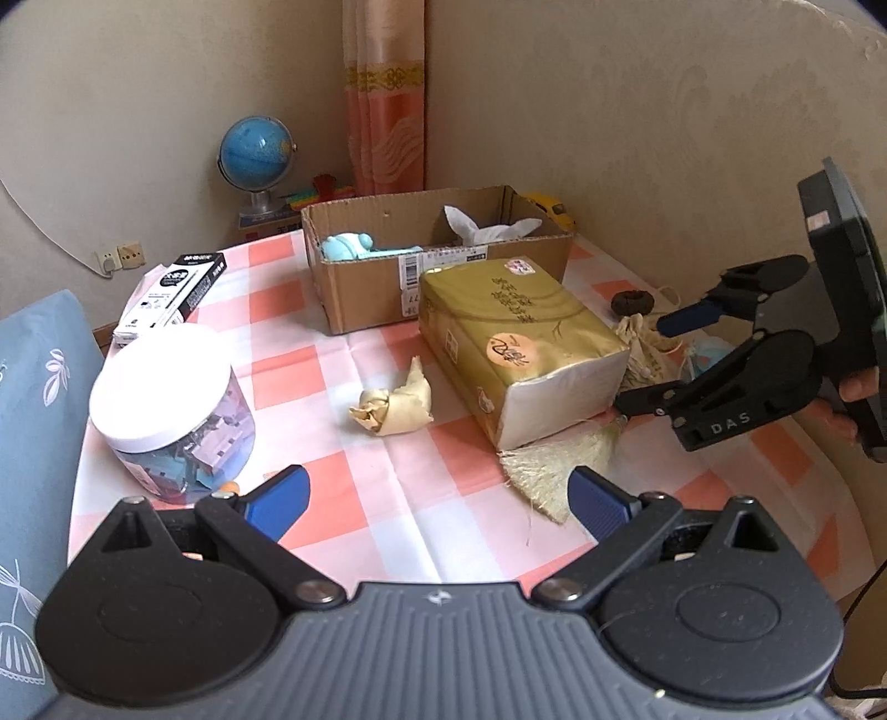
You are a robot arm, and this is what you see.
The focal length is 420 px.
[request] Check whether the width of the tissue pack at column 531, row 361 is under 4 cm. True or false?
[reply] False.
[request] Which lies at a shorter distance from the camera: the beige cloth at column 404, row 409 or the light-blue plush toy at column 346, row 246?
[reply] the beige cloth
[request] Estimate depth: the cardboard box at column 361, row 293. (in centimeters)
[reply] Roughly 32.2 cm from the viewpoint.
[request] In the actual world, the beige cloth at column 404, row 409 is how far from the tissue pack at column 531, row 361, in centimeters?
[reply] I get 8.1 cm.
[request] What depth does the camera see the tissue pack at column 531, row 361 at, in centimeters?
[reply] Looks like 23.4 cm.
